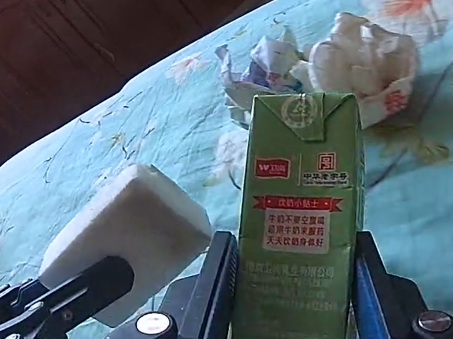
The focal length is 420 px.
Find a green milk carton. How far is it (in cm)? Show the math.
Location: (304, 163)
Endpoints: (239, 233), (353, 244)
Size in the image = √((353 - 239)² + (244 - 233)²) = 115 px
Actual size ≈ 3.2 cm
Distance = focal length · actual size / size in the image = 420 · 3.2 / 115 = 11.7 cm
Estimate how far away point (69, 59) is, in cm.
127.1
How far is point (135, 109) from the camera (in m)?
0.375
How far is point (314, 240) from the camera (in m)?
0.109
